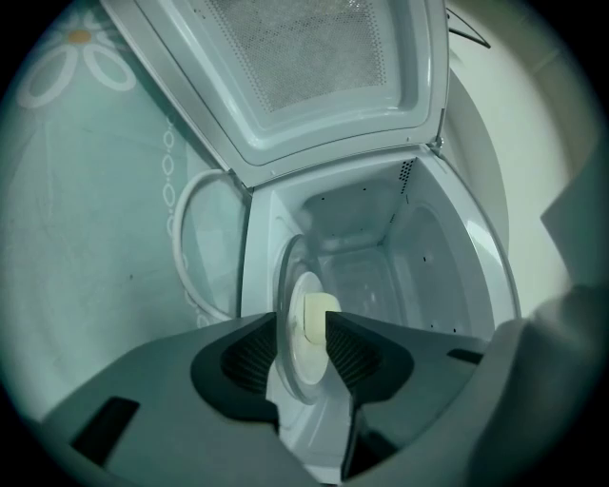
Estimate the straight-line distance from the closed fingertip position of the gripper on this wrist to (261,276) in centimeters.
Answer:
5.7

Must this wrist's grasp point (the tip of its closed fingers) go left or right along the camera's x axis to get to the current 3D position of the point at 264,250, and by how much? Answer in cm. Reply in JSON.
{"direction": "left", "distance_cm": 4.8}

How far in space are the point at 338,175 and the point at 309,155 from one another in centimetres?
4.1

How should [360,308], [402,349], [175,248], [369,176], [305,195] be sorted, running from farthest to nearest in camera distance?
[360,308]
[305,195]
[369,176]
[175,248]
[402,349]

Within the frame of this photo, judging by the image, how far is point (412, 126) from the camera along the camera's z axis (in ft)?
0.34

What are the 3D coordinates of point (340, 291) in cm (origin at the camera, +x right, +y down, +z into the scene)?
(9.0, 12.2, 34.7)

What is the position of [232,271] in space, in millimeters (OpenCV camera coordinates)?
(-77, 30, 143)

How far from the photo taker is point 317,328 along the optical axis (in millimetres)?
145

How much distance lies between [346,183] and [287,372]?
0.696ft

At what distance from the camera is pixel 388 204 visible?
205 mm

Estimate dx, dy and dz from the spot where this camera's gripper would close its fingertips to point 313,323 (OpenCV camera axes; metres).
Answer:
(0.002, 0.035, 0.035)

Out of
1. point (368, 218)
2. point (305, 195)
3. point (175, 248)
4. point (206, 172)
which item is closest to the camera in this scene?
point (175, 248)

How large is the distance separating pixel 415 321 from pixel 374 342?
26.8 cm

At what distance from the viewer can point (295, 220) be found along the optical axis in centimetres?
21.8

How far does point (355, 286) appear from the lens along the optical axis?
0.34 metres

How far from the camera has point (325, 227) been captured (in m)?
0.29

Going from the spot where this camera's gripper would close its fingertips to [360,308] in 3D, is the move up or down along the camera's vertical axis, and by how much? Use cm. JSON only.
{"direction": "down", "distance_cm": 10.5}

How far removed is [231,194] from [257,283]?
0.11 metres

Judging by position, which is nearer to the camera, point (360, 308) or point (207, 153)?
point (207, 153)

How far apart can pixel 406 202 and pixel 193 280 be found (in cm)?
26.8

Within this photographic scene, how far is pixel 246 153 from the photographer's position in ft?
0.43

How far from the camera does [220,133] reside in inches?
4.32

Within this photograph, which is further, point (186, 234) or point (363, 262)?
point (363, 262)

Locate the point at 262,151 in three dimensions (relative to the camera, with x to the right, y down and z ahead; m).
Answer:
(-0.045, -0.097, 0.133)

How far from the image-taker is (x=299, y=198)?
0.18 meters

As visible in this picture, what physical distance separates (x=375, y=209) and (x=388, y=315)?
0.24m

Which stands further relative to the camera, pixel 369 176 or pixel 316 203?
pixel 316 203
